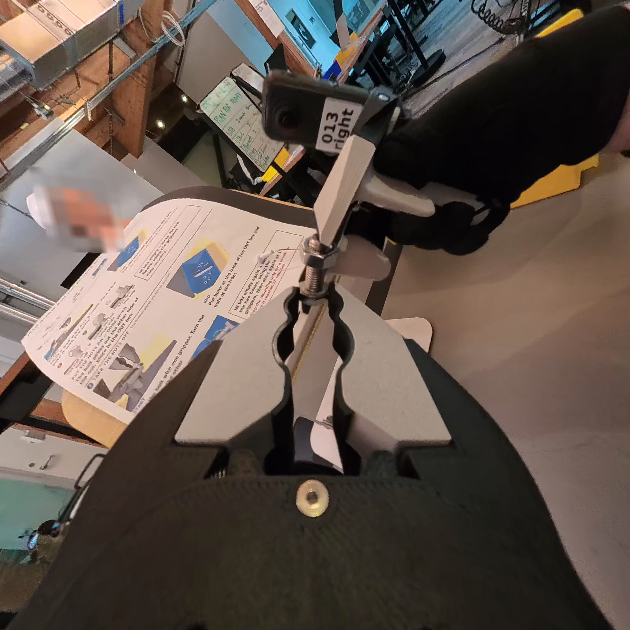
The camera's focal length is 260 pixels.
The point at [143, 586] lies at roughly 4 cm from the camera.
The distance from the point at [318, 315] to the point at [461, 329] is 19 cm.
The distance between the lens and the point at [7, 9] is 250 cm.
The vector from the point at [339, 377] to the point at [143, 586] has a length of 6 cm.
The estimated depth of the point at [339, 377] from the camera is 8 cm.
As far as I can tell, the point at [461, 329] is 33 cm from the camera.
Along the camera's viewing axis, the point at [225, 429] is 7 cm out.
Along the camera's viewing axis, the point at [227, 455] is 6 cm out.
